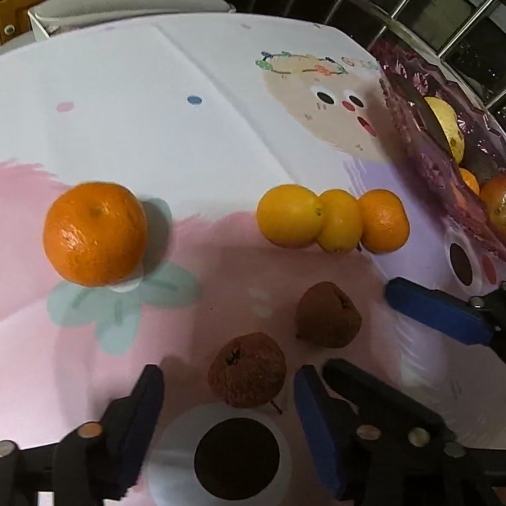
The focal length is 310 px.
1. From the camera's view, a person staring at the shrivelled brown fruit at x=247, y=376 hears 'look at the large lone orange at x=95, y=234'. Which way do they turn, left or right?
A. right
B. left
B.
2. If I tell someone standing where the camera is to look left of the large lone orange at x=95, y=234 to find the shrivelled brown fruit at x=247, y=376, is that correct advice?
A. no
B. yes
A.
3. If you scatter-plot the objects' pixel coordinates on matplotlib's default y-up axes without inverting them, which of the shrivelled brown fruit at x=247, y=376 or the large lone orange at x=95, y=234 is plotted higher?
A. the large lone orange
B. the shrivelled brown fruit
B.
